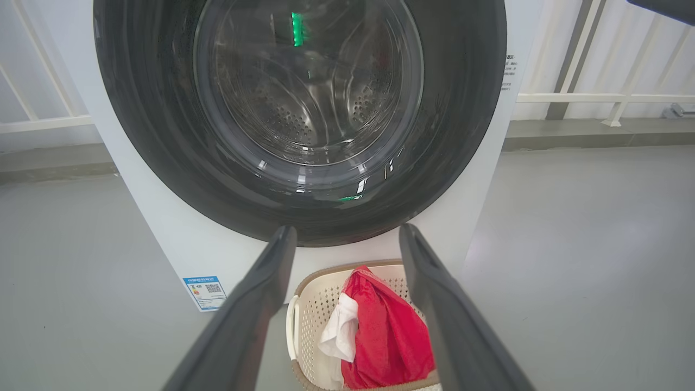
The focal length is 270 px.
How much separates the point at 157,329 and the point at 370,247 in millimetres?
512

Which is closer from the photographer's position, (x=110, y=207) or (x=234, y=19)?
(x=234, y=19)

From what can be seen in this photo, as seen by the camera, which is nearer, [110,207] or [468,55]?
[468,55]

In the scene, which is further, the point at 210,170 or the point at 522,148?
the point at 522,148

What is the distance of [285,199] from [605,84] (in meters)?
1.796

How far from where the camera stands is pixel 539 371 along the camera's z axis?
47.3 centimetres

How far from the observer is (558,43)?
122.3 cm

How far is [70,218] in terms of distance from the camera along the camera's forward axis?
0.936m

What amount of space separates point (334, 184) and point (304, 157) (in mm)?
66

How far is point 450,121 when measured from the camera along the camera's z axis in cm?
36.1

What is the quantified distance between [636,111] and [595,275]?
4.493 feet

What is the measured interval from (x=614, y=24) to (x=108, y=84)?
1.887m

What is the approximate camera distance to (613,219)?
828 millimetres

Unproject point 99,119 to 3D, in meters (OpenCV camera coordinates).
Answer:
(-0.332, -0.096, 0.340)

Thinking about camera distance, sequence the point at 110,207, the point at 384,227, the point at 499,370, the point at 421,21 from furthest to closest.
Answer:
the point at 110,207
the point at 384,227
the point at 421,21
the point at 499,370

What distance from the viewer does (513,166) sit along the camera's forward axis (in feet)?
3.802

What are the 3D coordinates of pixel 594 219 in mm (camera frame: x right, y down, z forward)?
(791, 94, 831)

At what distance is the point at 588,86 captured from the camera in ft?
4.428

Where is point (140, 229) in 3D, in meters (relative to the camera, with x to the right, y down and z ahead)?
(-0.690, 0.130, 0.864)

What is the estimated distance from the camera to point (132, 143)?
0.335 metres

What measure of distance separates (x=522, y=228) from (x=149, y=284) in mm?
1074

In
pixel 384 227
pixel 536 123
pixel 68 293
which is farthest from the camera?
pixel 536 123

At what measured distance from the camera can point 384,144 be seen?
0.429 metres
